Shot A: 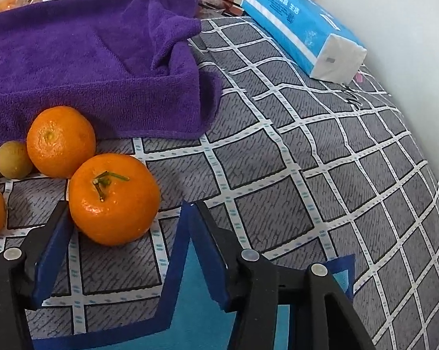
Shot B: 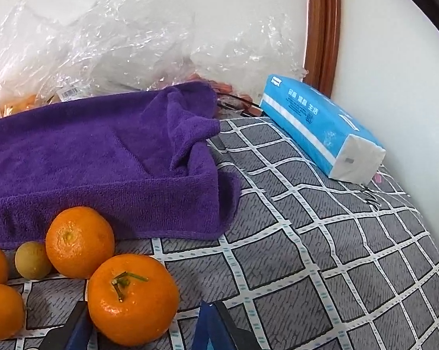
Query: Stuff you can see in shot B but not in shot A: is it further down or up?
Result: Up.
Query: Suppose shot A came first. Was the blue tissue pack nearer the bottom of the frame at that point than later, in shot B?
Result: No.
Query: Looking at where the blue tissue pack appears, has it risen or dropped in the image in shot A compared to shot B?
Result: Risen.
